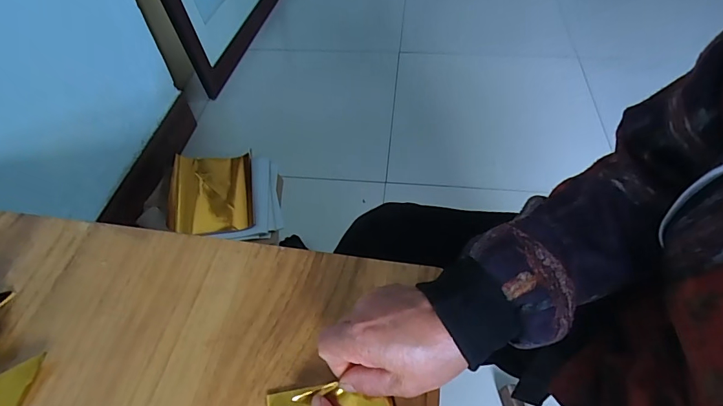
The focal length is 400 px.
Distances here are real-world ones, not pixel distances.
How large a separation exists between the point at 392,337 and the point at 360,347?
22 millimetres

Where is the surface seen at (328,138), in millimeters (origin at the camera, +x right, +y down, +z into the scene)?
(-106, -211, 1307)

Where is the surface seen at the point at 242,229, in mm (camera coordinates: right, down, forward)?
(-274, 60, 924)

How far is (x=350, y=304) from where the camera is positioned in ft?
1.16

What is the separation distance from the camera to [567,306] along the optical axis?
0.26 meters

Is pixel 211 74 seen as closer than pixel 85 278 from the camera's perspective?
No

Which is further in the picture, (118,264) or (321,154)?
(321,154)

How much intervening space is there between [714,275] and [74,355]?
44.2 centimetres

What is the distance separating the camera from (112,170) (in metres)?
0.85

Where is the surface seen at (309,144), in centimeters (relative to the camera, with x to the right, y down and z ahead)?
(-16.9, -19.0, 130.9)

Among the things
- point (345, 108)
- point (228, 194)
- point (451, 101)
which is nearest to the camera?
point (228, 194)

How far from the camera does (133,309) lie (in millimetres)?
355

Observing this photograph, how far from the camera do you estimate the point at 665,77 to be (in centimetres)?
219.6

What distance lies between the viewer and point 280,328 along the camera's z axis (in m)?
0.34

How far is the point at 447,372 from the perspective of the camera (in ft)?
0.86

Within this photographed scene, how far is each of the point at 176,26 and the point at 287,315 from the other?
1.02m

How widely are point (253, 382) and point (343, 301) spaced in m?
0.10

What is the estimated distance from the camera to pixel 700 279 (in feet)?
0.69

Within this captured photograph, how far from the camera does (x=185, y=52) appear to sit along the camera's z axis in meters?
1.12

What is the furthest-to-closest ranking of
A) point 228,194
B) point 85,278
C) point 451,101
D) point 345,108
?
point 451,101 → point 345,108 → point 228,194 → point 85,278

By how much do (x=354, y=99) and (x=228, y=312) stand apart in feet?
3.39

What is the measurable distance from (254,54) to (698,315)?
1.36m

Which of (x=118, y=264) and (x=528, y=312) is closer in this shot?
(x=528, y=312)
